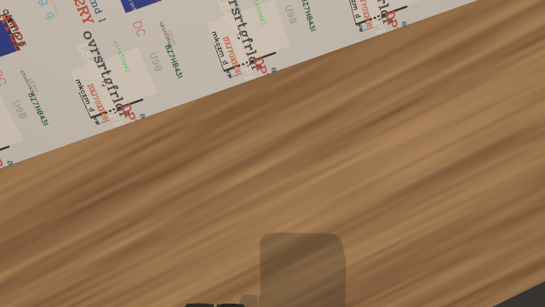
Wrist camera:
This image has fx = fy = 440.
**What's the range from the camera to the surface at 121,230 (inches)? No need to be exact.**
Around 7 in

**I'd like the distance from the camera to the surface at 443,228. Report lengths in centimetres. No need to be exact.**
Around 18 cm

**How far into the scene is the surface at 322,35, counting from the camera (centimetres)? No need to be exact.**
Around 16 cm

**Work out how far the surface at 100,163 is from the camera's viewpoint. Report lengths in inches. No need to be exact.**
Around 6 in

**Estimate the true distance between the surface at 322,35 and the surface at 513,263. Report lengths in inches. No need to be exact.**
Around 5 in

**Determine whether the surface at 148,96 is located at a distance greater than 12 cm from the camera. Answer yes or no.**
Yes

